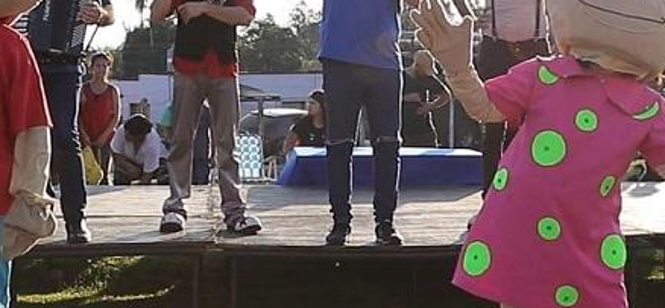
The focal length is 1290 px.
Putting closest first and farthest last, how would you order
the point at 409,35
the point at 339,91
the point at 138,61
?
the point at 339,91 → the point at 409,35 → the point at 138,61

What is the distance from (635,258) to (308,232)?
6.53 feet

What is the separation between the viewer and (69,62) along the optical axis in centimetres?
604

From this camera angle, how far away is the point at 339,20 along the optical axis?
6.24 m

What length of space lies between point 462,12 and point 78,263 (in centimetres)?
326

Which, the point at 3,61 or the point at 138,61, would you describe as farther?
the point at 138,61

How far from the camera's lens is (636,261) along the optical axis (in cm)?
821

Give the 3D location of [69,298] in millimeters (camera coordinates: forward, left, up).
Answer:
(7608, 1569, -859)

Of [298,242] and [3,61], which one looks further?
[298,242]

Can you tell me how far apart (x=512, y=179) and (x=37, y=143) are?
1552 millimetres

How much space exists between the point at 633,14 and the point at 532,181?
637mm

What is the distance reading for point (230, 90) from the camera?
671cm

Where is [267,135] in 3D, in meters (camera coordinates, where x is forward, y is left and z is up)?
(20.66, 1.04, 0.29)

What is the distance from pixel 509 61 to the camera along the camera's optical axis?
714cm

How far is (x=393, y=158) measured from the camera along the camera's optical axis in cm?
643

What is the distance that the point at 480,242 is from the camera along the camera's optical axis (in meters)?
4.19

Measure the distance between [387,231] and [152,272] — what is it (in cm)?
276

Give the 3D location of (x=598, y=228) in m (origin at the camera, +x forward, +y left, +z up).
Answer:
(4.12, -0.85, -0.24)

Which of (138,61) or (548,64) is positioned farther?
(138,61)

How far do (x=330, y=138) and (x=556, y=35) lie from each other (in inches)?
87.4

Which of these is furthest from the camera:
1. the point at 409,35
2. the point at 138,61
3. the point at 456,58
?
the point at 138,61

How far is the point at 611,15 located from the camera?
419 cm

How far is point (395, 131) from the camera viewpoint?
637 centimetres
